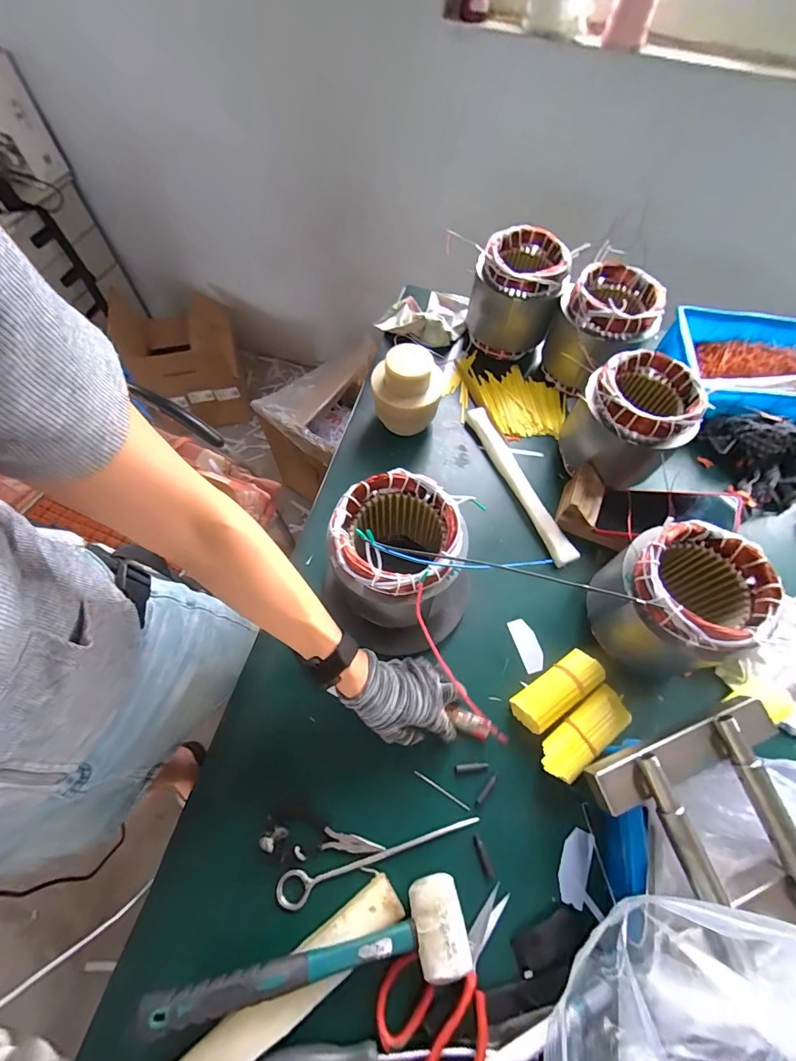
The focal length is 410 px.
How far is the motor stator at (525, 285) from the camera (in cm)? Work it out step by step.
Edge pixels: (541, 227), (489, 357)
Real size ≈ 25.2 cm
Size in pixels = √((541 - 489)² + (357 - 227)²) = 140 px
Depth = focal length · real size / size in pixels = 410 · 25.2 / 140 = 73.8 cm
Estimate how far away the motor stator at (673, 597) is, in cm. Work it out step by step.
Edge pixels: (586, 594), (785, 594)
Real size ≈ 24.4 cm
Size in pixels = 785 - 586 = 199 px
Depth = focal length · real size / size in pixels = 410 · 24.4 / 199 = 50.3 cm
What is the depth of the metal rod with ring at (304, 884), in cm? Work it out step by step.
Edge pixels: (283, 910), (477, 816)
Real size ≈ 23.3 cm
Size in pixels = √((477 - 283)² + (910 - 816)²) = 216 px
Depth = focal length · real size / size in pixels = 410 · 23.3 / 216 = 44.2 cm
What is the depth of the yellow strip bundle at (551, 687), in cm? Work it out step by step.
Edge pixels: (519, 722), (596, 659)
Real size ≈ 12.5 cm
Size in pixels = √((596 - 519)² + (722 - 659)²) = 99 px
Depth = focal length · real size / size in pixels = 410 · 12.5 / 99 = 51.8 cm
